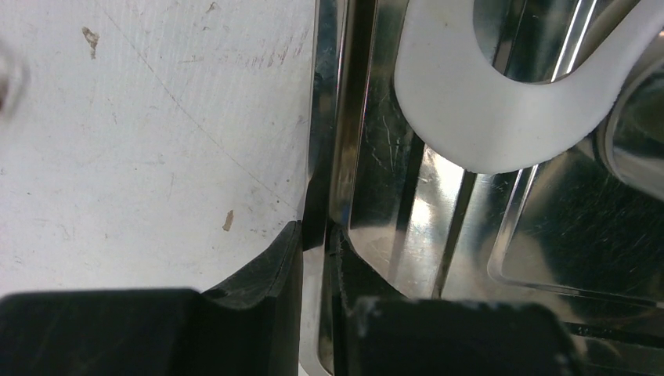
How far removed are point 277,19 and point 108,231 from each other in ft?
0.45

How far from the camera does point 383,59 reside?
121mm

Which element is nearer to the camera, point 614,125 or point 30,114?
point 614,125

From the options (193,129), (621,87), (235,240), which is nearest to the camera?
(621,87)

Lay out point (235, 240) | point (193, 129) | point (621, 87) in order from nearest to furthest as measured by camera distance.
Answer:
1. point (621, 87)
2. point (193, 129)
3. point (235, 240)

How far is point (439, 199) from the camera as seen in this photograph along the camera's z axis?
0.14 meters

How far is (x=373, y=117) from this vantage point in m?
0.13

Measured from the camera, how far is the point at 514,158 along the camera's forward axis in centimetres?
12.4

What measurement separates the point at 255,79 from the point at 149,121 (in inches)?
2.08

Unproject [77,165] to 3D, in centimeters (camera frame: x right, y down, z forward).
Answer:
(-12.1, -1.3, 16.0)

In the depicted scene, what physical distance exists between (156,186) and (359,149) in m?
0.10

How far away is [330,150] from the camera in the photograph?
138 millimetres

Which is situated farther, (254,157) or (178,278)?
(178,278)

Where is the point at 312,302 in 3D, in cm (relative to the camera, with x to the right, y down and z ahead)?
(-0.9, 5.7, 17.4)

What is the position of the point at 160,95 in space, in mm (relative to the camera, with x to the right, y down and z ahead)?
(-71, -41, 140)

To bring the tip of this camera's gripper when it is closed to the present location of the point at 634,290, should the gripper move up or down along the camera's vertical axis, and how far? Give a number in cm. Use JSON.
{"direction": "down", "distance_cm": 2.7}

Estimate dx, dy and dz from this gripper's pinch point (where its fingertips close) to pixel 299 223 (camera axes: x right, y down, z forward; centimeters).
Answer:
(-0.9, -0.2, 0.7)

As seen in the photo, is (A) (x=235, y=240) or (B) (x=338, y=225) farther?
(A) (x=235, y=240)

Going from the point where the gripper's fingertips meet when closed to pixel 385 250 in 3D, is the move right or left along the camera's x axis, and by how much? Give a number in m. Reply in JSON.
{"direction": "right", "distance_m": 0.031}

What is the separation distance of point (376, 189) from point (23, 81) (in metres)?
0.16

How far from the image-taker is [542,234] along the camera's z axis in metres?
0.14

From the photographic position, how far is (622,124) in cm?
11.7

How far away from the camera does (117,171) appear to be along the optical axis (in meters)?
0.16

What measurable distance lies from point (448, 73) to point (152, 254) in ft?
0.54

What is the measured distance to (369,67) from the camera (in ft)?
0.40

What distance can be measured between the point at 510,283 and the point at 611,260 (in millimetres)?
41

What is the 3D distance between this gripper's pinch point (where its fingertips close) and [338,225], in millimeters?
10
